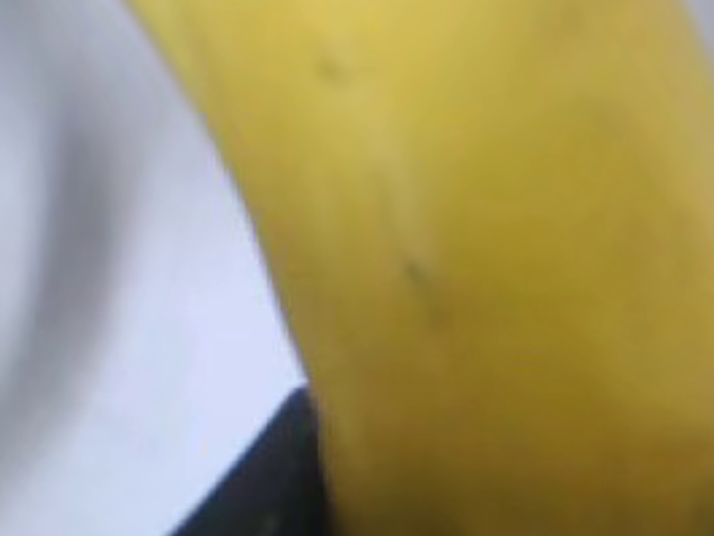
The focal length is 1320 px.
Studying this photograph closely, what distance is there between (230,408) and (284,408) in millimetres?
74

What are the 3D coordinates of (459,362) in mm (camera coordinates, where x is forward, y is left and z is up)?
(96, -7, -7)

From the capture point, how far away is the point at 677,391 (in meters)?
0.099

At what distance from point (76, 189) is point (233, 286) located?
0.024 meters

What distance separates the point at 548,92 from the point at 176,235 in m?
0.094

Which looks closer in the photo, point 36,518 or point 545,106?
point 545,106

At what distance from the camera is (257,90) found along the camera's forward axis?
100 mm

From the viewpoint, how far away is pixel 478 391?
9.6cm

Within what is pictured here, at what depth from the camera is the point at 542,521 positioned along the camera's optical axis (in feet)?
0.320

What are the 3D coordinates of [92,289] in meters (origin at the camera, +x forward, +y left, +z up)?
(0.184, 0.035, -0.003)

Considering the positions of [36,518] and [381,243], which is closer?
[381,243]

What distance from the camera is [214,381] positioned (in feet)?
0.607

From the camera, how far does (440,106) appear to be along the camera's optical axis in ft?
0.307

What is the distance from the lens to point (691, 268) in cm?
9.9

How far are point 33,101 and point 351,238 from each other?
0.093 metres

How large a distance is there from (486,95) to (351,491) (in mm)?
32

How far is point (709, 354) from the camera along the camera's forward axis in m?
0.100

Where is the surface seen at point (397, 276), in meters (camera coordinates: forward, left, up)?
(0.096, -0.003, -0.001)

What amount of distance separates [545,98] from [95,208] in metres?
0.100

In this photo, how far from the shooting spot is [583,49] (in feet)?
0.309
